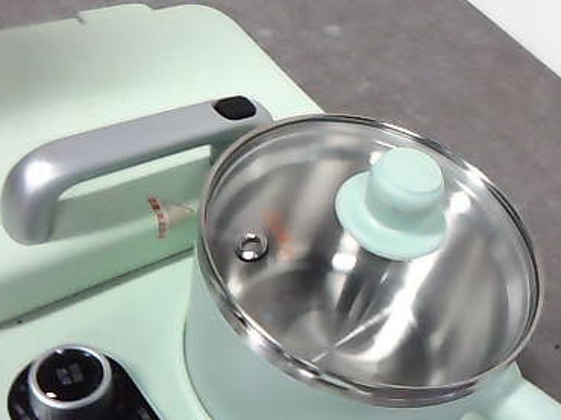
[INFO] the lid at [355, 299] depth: 345 mm
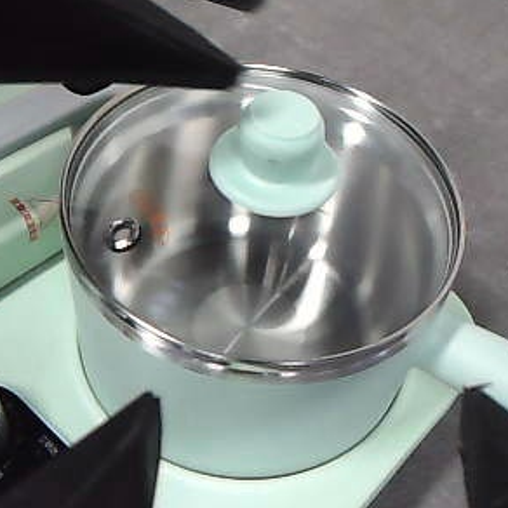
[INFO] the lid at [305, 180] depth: 282 mm
